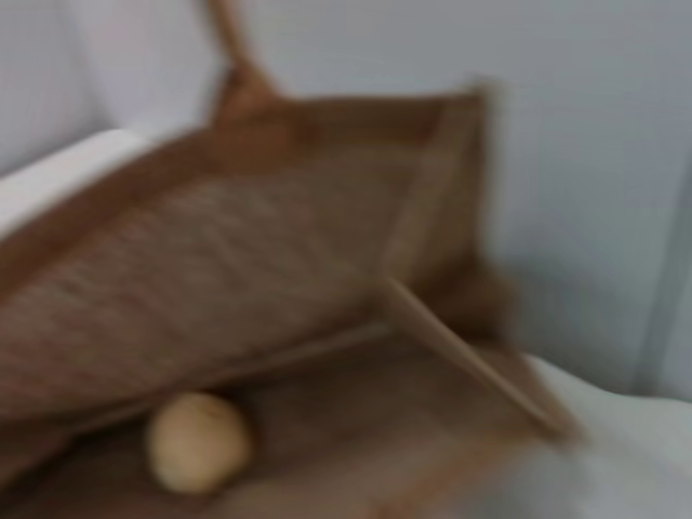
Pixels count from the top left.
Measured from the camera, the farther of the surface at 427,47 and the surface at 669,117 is the surface at 427,47.
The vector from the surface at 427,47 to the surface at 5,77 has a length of 52 cm.
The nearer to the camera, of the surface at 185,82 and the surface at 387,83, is the surface at 387,83.
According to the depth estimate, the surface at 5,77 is 71 cm from the camera.
